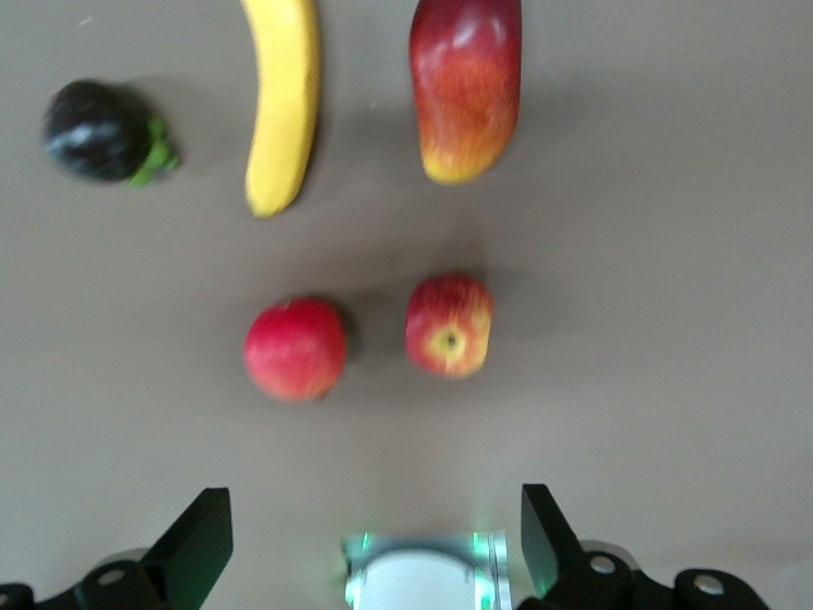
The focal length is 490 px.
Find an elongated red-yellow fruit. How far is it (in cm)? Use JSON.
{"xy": [464, 41], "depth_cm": 25.2}
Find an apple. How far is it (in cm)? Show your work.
Pixel: (450, 308)
Edges: (440, 376), (455, 274)
Span in pixels = sqrt((455 - 440)**2 + (376 - 274)**2) = 103 px
Actual span ~ 7.6 cm
Distance from the camera = focal length * actual span / span in pixels = 490 * 7.6 / 103 = 36.2 cm
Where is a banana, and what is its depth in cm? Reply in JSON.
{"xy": [283, 26], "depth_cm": 27.3}
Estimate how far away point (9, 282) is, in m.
0.42
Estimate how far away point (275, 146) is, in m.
0.31
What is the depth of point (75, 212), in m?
0.38
